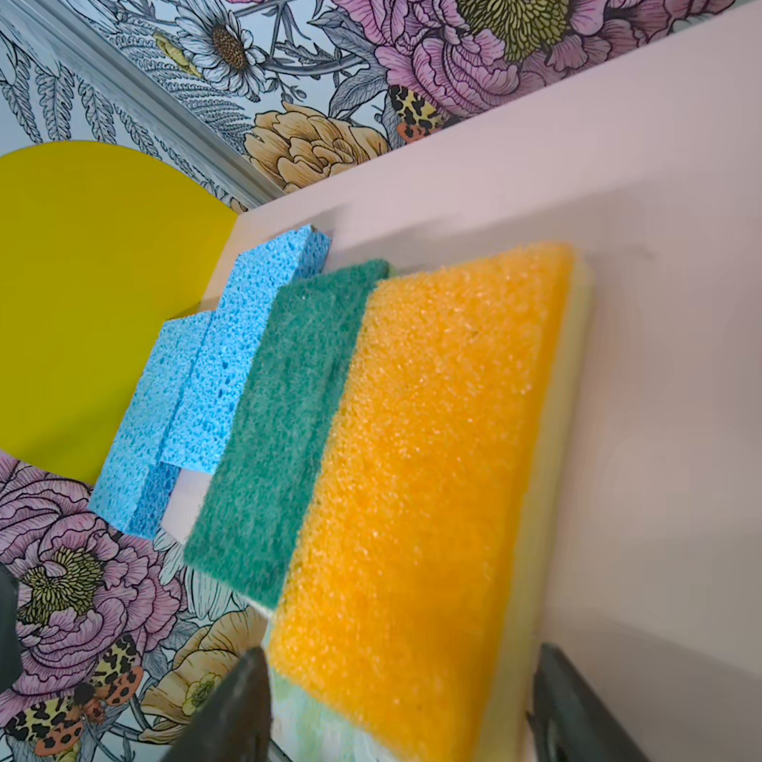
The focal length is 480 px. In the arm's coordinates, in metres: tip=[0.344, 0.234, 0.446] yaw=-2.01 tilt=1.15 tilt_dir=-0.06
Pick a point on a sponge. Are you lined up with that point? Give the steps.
Sponge: pixel (239, 548)
Where the gripper would land, going straight down: (424, 675)
Offset right in the image: about -0.079 m
Offset up in the image: about 0.039 m
Image right, in the arm's axes = (cos(yaw), sin(yaw)) = (cos(-2.01), sin(-2.01)) = (-0.425, -0.905)
Image up, in the arm's axes = (-sin(yaw), cos(yaw)) = (0.905, -0.425)
Move = offset right * image right + offset up * image up = -0.079 * (-0.425, -0.905) + 0.039 * (0.905, -0.425) = (0.069, 0.055) m
New position = tip + move = (0.344, 0.234) + (0.069, 0.055) = (0.413, 0.289) m
Length of the move = sqrt(0.069^2 + 0.055^2) = 0.088 m
Lined up (within 0.02 m)? 0.088 >= 0.02, so no
